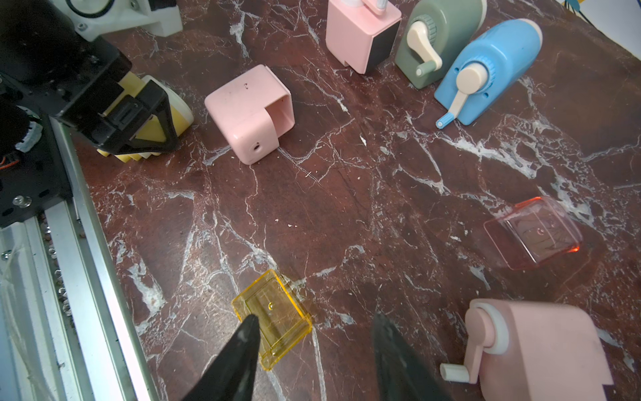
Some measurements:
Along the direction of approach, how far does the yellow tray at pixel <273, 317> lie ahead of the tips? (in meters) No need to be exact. 0.08
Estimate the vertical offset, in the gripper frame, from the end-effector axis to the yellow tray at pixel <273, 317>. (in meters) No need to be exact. 0.10 down
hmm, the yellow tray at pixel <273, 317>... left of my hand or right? left
